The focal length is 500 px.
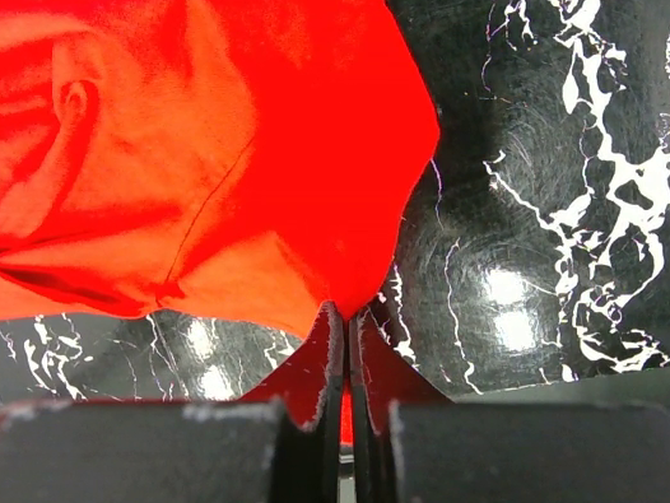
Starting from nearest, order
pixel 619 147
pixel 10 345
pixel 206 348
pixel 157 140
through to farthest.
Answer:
pixel 619 147, pixel 157 140, pixel 206 348, pixel 10 345

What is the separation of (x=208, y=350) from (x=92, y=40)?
0.17 metres

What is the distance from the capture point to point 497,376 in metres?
0.26

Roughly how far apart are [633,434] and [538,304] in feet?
0.75

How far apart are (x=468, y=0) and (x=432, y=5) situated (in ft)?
0.05

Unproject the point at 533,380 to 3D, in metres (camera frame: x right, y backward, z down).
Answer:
(0.104, -0.257, 0.067)

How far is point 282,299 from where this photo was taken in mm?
241

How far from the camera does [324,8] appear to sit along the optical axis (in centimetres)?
21.3

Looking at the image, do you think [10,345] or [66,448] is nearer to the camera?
[66,448]

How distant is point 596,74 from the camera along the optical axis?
0.21 metres

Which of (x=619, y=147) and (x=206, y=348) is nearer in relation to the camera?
(x=619, y=147)

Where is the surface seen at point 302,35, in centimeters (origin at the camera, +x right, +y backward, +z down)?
(-1.4, -21.6, -9.4)

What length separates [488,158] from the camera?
23.1 centimetres

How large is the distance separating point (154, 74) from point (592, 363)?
25.6 centimetres

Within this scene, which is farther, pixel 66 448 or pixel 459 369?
pixel 459 369

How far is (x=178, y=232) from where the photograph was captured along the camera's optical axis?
0.26 m

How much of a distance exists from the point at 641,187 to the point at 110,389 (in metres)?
0.33

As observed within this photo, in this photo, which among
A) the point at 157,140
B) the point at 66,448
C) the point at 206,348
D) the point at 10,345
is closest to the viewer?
the point at 66,448

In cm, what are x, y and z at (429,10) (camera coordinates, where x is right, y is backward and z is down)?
(4.2, -21.9, -10.7)

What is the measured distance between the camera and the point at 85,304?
28.5 centimetres

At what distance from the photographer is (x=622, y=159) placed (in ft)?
0.71

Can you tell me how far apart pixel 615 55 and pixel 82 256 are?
28.3 cm

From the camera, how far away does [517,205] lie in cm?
23.4
